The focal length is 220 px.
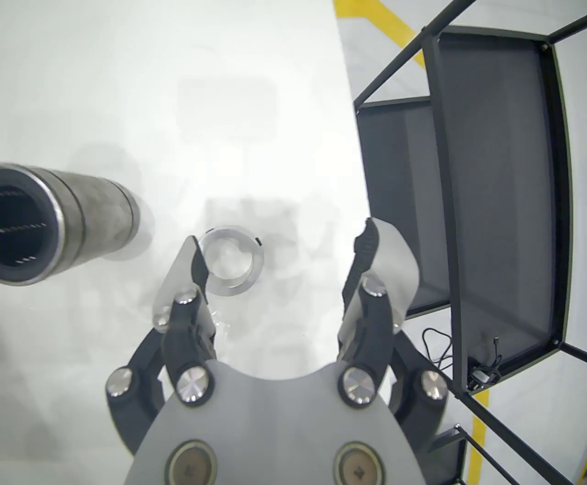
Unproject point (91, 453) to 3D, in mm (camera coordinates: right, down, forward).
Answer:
(-176, 199, 169)

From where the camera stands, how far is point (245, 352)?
0.179 metres

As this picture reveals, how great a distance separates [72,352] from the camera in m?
0.155

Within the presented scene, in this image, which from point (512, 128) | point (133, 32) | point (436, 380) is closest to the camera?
point (436, 380)

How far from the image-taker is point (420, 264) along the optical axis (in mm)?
834

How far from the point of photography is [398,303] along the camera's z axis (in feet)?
0.259

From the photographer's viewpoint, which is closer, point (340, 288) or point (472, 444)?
point (340, 288)

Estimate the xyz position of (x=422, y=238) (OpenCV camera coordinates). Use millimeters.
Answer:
(531, 19, 825)

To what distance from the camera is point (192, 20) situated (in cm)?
13.9

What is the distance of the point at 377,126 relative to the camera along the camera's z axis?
2.546 feet

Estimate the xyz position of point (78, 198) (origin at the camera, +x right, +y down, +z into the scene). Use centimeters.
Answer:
(-9.4, -1.6, 9.4)

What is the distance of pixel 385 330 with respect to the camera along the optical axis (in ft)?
0.236

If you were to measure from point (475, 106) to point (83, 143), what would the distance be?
0.622 metres

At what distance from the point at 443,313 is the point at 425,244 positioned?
0.354 meters

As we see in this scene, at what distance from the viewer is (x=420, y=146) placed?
79.6 centimetres

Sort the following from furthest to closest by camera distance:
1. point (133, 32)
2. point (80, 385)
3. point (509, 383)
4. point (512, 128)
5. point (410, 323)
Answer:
1. point (509, 383)
2. point (410, 323)
3. point (512, 128)
4. point (80, 385)
5. point (133, 32)

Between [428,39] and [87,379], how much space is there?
0.675 meters

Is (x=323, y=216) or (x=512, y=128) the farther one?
(x=512, y=128)

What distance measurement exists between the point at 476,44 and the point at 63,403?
2.672 ft

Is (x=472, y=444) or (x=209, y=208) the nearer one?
(x=209, y=208)

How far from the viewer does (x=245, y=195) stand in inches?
6.34

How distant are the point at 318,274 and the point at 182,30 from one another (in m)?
0.202
